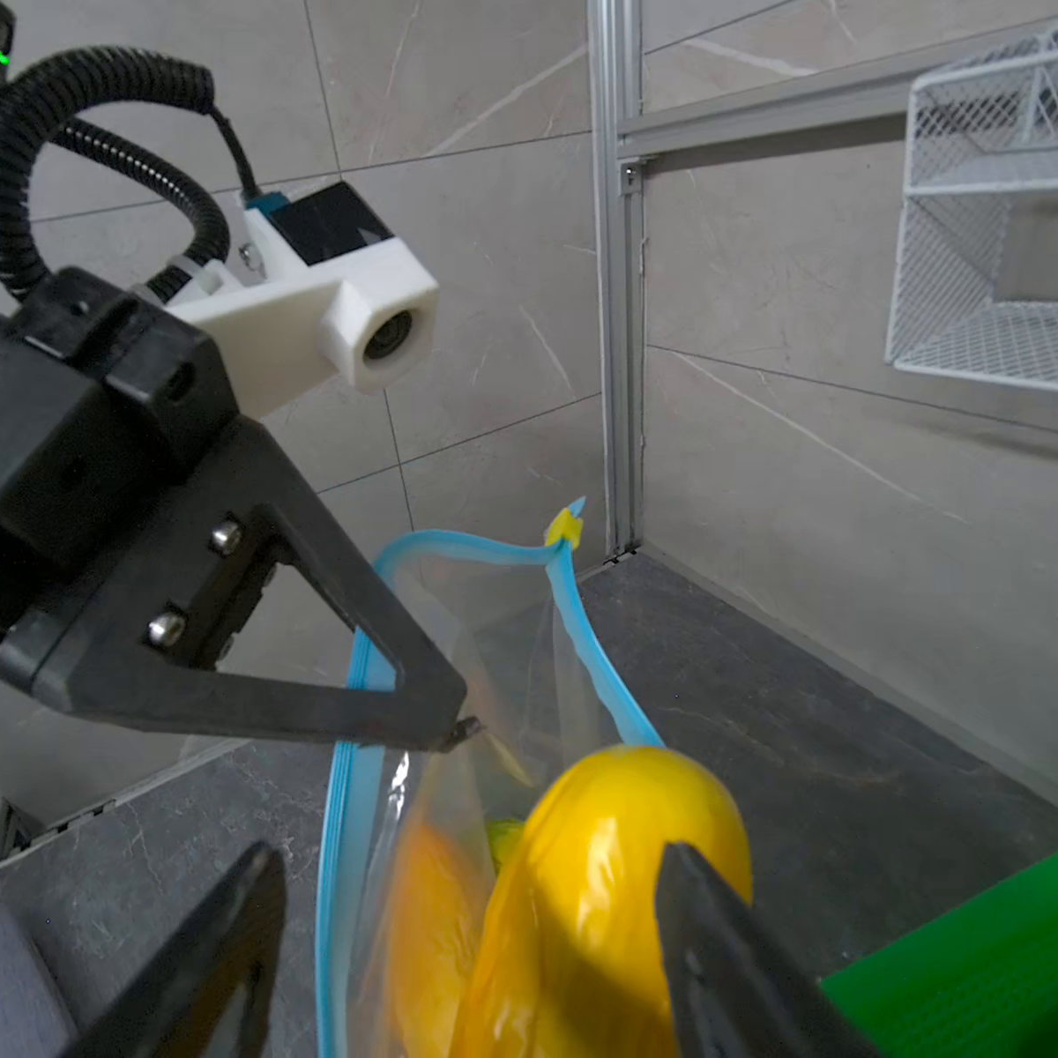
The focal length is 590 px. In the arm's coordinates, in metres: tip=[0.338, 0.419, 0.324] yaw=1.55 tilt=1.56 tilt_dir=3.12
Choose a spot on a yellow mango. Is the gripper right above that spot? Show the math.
Yellow mango: at (566, 994)
Spot straight below the gripper: below the image
Error right in the image: about 0.011 m
Error up in the image: about -0.013 m (measured in the arm's xy plane; from this camera angle, the point appears above the landing spot)
Image right, in the arm's axes = (cos(yaw), sin(yaw)) = (cos(1.55), sin(1.55)) = (0.021, 1.000)
Image up, in the arm's axes = (-sin(yaw), cos(yaw)) = (-1.000, 0.021)
Move = error right * image right + error up * image up = 0.011 * (0.021, 1.000) + (-0.013) * (-1.000, 0.021) = (0.013, 0.011) m
New position = tip + move = (0.338, 0.419) + (0.013, 0.011) = (0.351, 0.430) m
Distance to move = sqrt(0.013^2 + 0.011^2) = 0.017 m
Lined up (within 0.02 m)? 0.017 < 0.02, so yes
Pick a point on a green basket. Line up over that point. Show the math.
Green basket: at (1018, 931)
Spot straight below the gripper: below the image
Error right in the image: about 0.218 m
Error up in the image: about 0.100 m
Image right, in the arm's axes = (cos(yaw), sin(yaw)) = (cos(1.55), sin(1.55)) = (0.021, 1.000)
Image up, in the arm's axes = (-sin(yaw), cos(yaw)) = (-1.000, 0.021)
Move = error right * image right + error up * image up = 0.218 * (0.021, 1.000) + 0.100 * (-1.000, 0.021) = (-0.095, 0.220) m
New position = tip + move = (0.338, 0.419) + (-0.095, 0.220) = (0.243, 0.639) m
Distance to move = sqrt((-0.095)^2 + 0.220^2) = 0.240 m
Lined up before moving (within 0.02 m)? 0.240 >= 0.02, so no
